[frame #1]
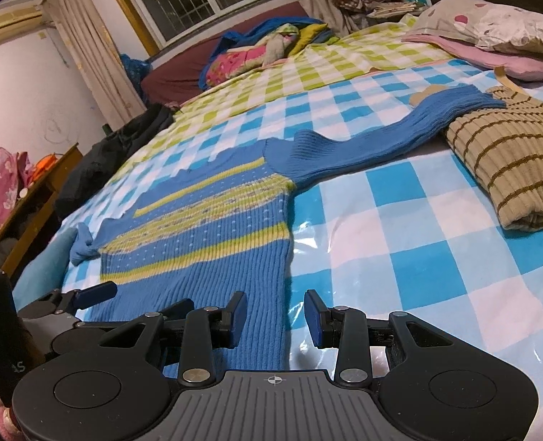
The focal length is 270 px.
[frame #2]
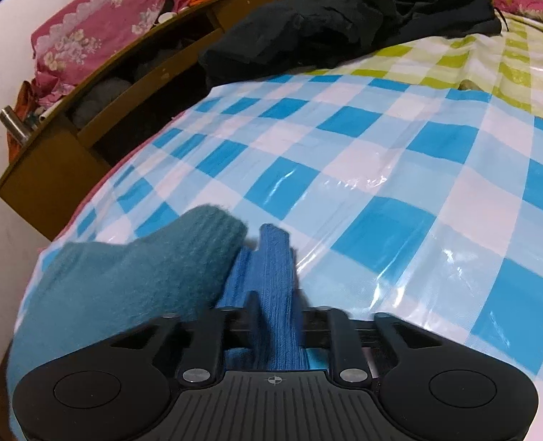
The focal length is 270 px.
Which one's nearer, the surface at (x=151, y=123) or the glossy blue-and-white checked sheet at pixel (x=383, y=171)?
The glossy blue-and-white checked sheet at pixel (x=383, y=171).
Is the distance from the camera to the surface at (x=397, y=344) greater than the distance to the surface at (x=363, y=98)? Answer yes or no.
No.
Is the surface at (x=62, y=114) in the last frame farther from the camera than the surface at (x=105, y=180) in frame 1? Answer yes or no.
No.
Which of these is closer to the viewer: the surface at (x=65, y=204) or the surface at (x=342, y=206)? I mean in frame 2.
The surface at (x=342, y=206).
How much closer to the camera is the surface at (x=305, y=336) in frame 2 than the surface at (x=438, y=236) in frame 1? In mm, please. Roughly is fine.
115 mm.
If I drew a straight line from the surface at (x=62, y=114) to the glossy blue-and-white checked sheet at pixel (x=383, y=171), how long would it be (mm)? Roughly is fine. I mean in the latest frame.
917 mm.
